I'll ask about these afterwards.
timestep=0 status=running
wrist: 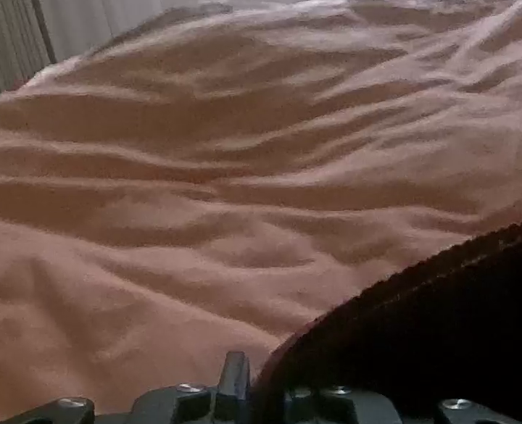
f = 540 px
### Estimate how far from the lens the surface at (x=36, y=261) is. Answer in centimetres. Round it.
about 32 cm

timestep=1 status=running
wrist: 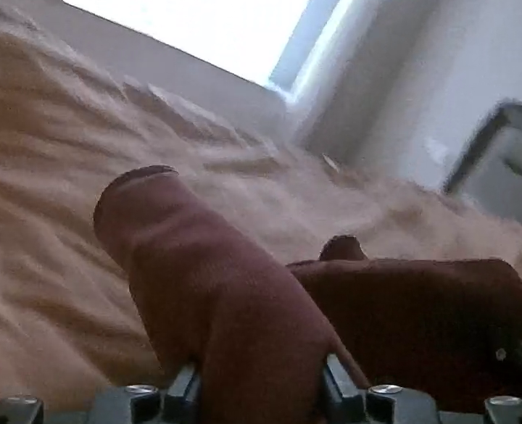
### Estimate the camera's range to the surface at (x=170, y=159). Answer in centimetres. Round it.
about 63 cm

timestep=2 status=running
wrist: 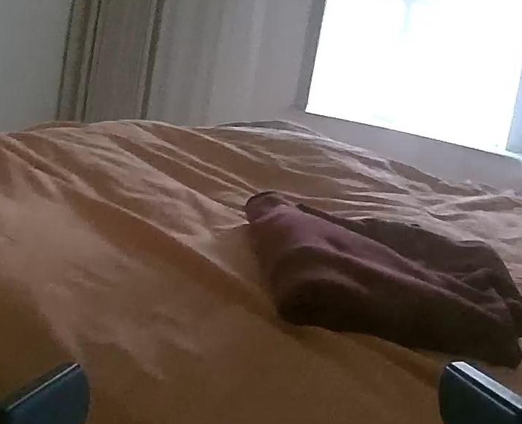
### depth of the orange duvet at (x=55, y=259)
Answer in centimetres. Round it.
about 38 cm

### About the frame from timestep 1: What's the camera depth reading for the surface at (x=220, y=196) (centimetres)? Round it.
about 61 cm

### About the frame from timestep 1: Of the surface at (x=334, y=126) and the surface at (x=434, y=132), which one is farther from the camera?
the surface at (x=334, y=126)

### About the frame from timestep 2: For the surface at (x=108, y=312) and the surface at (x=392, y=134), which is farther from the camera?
the surface at (x=392, y=134)

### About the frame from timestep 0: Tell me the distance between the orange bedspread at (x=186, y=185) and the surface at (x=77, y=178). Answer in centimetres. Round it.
about 9 cm

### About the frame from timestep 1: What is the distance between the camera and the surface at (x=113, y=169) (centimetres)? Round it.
about 51 cm

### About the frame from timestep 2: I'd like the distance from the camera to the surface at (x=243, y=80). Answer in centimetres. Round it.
about 288 cm

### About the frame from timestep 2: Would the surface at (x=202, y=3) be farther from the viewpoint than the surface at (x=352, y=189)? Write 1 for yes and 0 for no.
1

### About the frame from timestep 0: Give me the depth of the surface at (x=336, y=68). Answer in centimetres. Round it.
about 51 cm

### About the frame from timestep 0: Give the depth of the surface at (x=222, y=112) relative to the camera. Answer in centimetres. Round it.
about 47 cm

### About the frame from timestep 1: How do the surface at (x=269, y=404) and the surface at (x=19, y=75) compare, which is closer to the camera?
the surface at (x=269, y=404)

